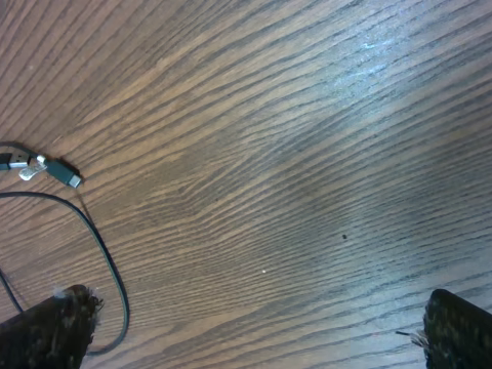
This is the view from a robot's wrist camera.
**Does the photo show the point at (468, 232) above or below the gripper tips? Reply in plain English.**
The point at (468, 232) appears above the gripper tips in the photo.

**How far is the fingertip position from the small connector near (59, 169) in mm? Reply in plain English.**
The small connector near (59, 169) is 222 millimeters away.

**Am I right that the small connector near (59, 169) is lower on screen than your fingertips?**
No.

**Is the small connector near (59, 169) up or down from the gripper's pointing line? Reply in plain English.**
Move down.

